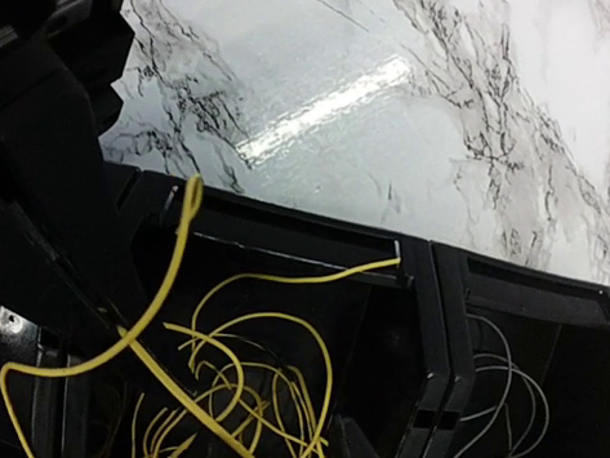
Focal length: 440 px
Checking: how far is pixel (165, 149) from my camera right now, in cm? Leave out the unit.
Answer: 19.3
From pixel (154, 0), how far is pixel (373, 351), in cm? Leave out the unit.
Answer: 19.0
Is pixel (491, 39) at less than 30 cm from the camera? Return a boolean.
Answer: True
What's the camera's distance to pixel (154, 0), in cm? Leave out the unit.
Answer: 18.6
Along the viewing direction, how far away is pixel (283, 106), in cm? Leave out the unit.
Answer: 19.8
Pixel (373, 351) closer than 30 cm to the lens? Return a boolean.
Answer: True
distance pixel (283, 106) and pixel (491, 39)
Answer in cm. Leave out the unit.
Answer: 11.8
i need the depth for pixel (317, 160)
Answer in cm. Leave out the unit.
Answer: 20.2
